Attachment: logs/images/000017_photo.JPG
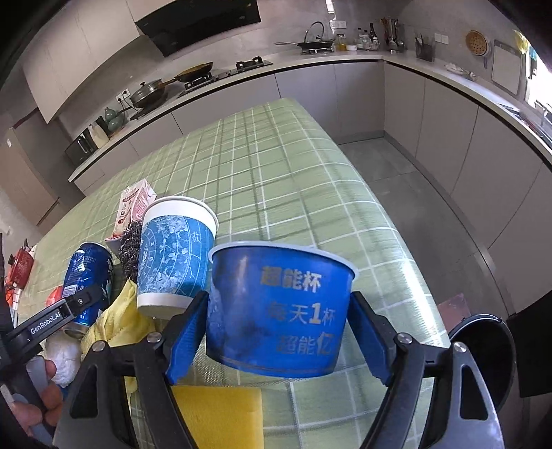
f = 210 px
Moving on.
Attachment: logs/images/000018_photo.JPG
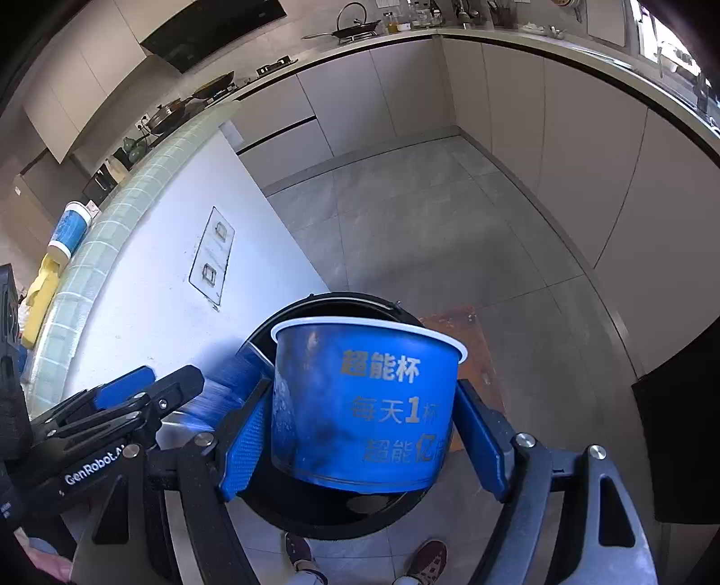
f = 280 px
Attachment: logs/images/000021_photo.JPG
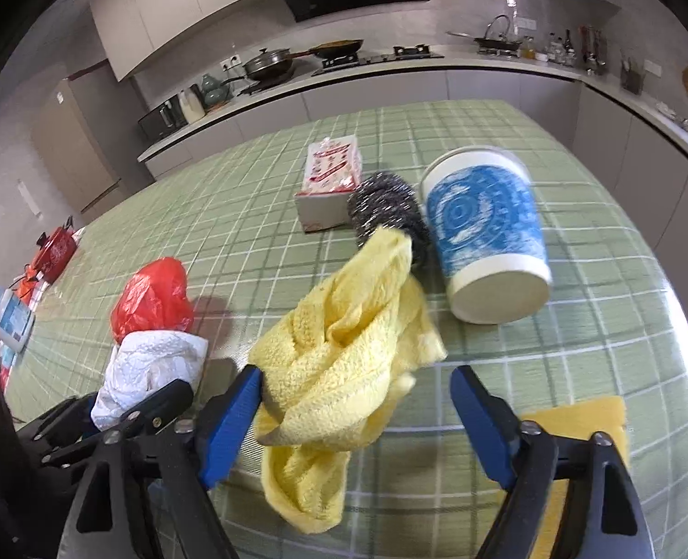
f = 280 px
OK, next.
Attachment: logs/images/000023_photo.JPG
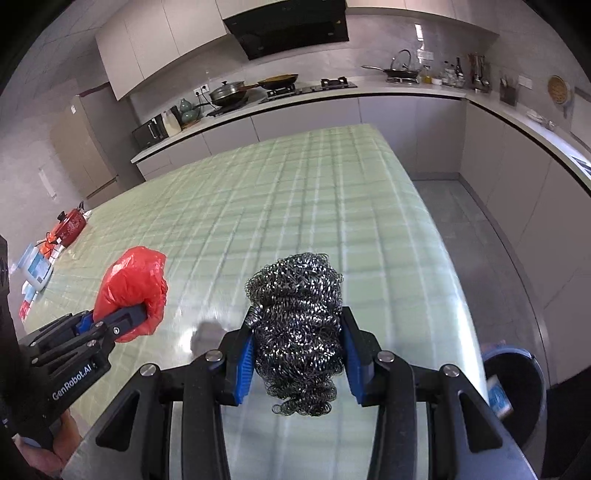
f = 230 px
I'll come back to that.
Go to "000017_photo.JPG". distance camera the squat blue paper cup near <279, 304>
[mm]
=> 79 millimetres
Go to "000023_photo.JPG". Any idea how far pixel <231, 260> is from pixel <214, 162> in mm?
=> 374 millimetres
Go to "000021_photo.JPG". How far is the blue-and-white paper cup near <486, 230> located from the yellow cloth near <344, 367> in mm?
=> 81 millimetres
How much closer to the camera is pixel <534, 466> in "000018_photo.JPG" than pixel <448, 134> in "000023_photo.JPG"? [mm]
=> 1169 millimetres
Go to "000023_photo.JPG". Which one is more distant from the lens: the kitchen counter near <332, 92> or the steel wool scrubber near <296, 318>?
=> the kitchen counter
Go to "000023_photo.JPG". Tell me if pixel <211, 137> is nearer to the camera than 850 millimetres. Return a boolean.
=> false
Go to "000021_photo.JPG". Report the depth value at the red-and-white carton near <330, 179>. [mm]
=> 214 millimetres
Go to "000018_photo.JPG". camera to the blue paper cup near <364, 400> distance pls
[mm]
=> 79 millimetres
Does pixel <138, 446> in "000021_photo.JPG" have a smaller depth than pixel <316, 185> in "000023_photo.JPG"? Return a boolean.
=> true
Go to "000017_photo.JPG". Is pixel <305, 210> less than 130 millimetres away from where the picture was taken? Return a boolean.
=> false
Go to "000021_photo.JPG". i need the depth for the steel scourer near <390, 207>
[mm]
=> 157 millimetres
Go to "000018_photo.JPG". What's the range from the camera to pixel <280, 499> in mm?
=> 210 millimetres
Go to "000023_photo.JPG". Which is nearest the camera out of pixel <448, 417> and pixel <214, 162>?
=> pixel <448, 417>
